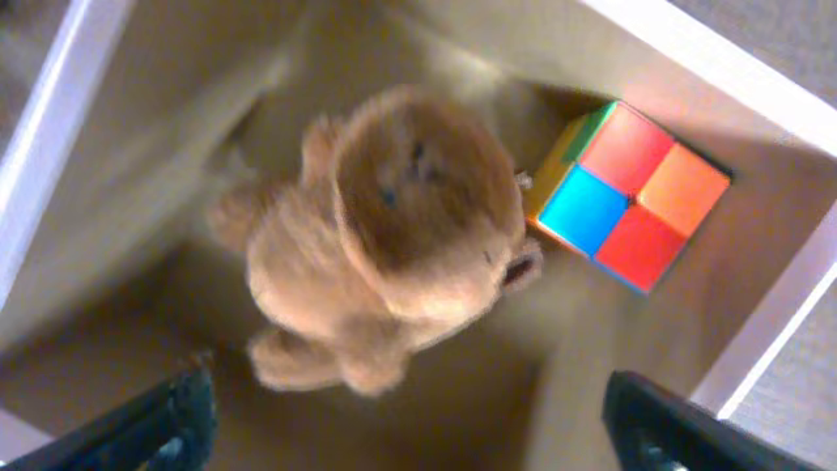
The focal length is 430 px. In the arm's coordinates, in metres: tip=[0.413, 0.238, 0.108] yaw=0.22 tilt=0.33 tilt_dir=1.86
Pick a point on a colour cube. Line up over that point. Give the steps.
Colour cube: pixel (625, 191)
Going straight down, the gripper lands at: (418, 327)
Offset right in the image ≈ 0.072 m
Offset up in the image ≈ 0.044 m
Image right, in the arm's axes = (cos(yaw), sin(yaw)) = (cos(0.22), sin(0.22)) = (0.976, 0.218)
Image up, in the arm's axes = (-sin(yaw), cos(yaw)) = (-0.218, 0.976)
Move = offset right · image right + offset up · image up = 0.072 · (0.976, 0.218) + 0.044 · (-0.218, 0.976) = (0.061, 0.059) m
Target = tip + move = (0.413, 0.238) + (0.061, 0.059) = (0.474, 0.297) m
Distance to move = √(0.061² + 0.059²) = 0.085 m
Lined up to begin with (within 0.02 m)? 0.085 ≥ 0.02, so no
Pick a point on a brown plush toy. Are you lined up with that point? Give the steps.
Brown plush toy: pixel (385, 244)
Going straight down, the gripper lands at: (418, 327)
Offset right in the image ≈ -0.010 m
Offset up in the image ≈ 0.028 m
Image right, in the arm's axes = (cos(yaw), sin(yaw)) = (cos(0.22), sin(0.22)) = (0.976, 0.218)
Image up, in the arm's axes = (-sin(yaw), cos(yaw)) = (-0.218, 0.976)
Move = offset right · image right + offset up · image up = -0.010 · (0.976, 0.218) + 0.028 · (-0.218, 0.976) = (-0.016, 0.025) m
Target = tip + move = (0.413, 0.238) + (-0.016, 0.025) = (0.397, 0.263) m
Distance to move = √((-0.016)² + 0.025²) = 0.030 m
Lined up (within 0.02 m)? 0.030 ≥ 0.02, so no
